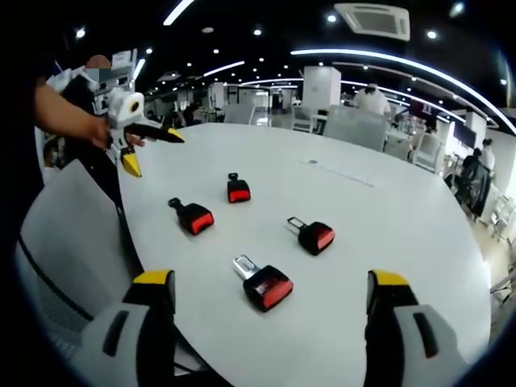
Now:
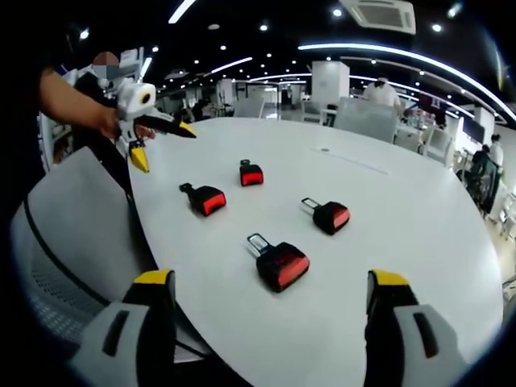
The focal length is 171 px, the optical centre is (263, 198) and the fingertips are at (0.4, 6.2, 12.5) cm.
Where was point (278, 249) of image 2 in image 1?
[263, 272]
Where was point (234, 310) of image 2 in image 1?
[224, 328]
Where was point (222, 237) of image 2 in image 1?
[210, 257]
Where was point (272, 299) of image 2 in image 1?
[258, 318]
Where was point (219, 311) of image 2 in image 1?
[210, 328]
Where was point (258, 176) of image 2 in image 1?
[245, 193]
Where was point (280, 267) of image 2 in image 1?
[265, 290]
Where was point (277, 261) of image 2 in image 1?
[263, 284]
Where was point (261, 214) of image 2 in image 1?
[248, 232]
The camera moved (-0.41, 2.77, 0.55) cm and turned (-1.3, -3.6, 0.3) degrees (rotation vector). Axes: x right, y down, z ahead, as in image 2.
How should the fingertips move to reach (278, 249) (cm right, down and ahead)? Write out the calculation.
Same point in image 1: (263, 272)
Lens distortion: too large to triangulate
Estimated depth ≈ 19.2 cm
Right of the camera ≈ 1.7 cm
Down from the camera ≈ 5.9 cm
From the fingertips = (right, down, depth) - fingertips = (1.7, 5.9, 19.2) - (0.4, 6.2, 12.5) = (1.3, -0.3, 6.7) cm
Between the fingers? no
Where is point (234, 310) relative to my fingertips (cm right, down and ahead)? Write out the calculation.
Same point in image 1: (224, 328)
Lens distortion: too large to triangulate
Estimated depth ≈ 15.3 cm
Right of the camera ≈ -3.2 cm
Down from the camera ≈ 12.1 cm
From the fingertips = (right, down, depth) - fingertips = (-3.2, 12.1, 15.3) - (0.4, 6.2, 12.5) = (-3.6, 5.9, 2.8) cm
Between the fingers? no
